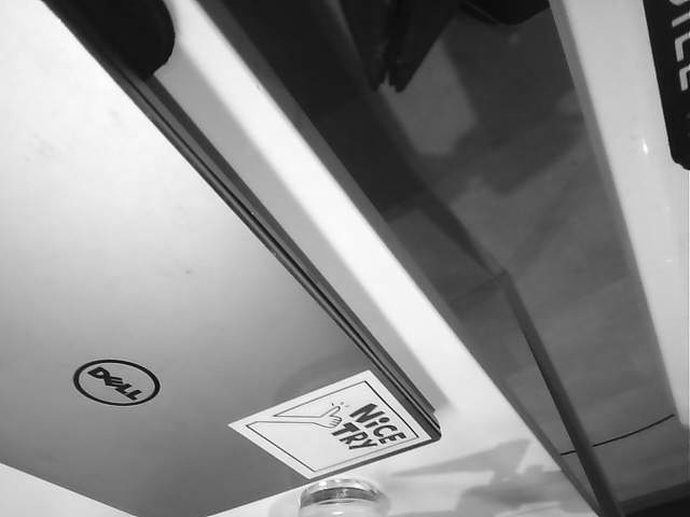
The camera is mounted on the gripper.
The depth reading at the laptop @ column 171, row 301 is 20.9cm.
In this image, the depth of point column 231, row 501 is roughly 34.7cm.
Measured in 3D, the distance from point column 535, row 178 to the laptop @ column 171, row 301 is 109.8cm.
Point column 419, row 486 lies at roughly 39.7cm from the camera.
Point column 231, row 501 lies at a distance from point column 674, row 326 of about 30.3cm.
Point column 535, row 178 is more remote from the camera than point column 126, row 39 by 99.3cm.
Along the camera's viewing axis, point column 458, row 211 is 119.7cm out.
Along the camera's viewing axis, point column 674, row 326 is 27.2cm out.
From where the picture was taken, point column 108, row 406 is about 25.7cm away.
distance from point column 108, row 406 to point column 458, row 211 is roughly 104.5cm
